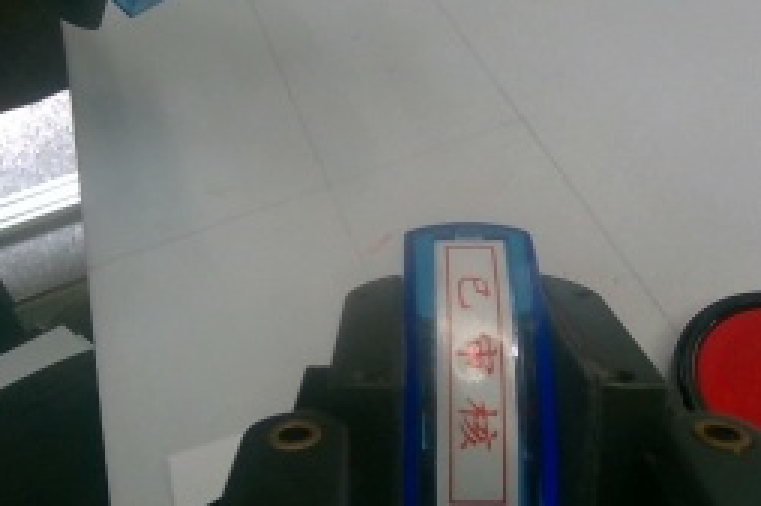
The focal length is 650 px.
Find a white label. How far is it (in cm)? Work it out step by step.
Pixel: (477, 435)
Endpoints: (439, 379), (516, 377)
Size in the image = √((516 - 439)² + (379 - 377)²) = 77 px
Real size ≈ 1.0 cm
Depth = focal length × real size / size in the image = 650 × 1.0 / 77 = 8.4 cm
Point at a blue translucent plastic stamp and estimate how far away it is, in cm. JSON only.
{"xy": [477, 348], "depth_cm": 8.9}
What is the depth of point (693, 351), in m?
0.21
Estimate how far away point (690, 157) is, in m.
0.27
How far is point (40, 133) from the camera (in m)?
1.45
